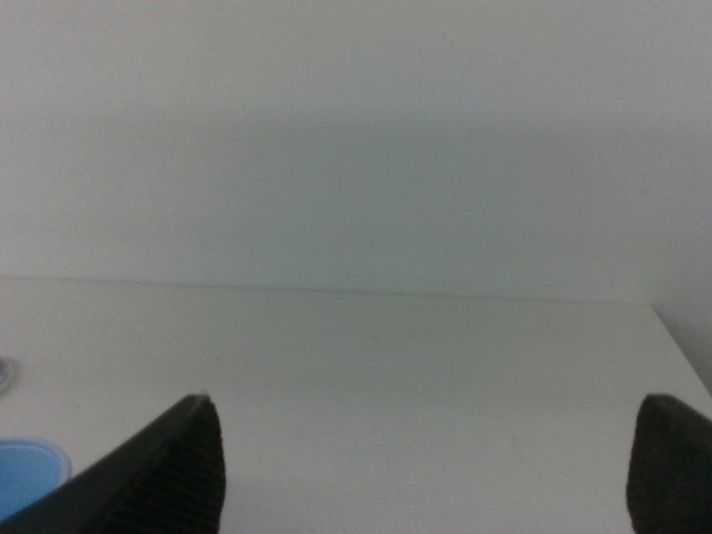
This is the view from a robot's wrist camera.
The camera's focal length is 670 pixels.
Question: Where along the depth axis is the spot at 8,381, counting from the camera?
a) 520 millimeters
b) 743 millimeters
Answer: a) 520 millimeters

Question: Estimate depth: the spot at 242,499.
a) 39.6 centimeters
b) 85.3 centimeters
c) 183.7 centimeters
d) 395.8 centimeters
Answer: a) 39.6 centimeters

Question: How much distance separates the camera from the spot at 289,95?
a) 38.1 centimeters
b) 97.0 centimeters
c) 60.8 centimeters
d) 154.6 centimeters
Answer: c) 60.8 centimeters

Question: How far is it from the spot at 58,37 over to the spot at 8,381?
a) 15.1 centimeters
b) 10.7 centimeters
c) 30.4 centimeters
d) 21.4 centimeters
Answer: c) 30.4 centimeters

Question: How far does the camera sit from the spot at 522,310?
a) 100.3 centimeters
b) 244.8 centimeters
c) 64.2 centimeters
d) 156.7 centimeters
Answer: c) 64.2 centimeters

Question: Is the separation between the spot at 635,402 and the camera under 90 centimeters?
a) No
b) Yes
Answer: b) Yes

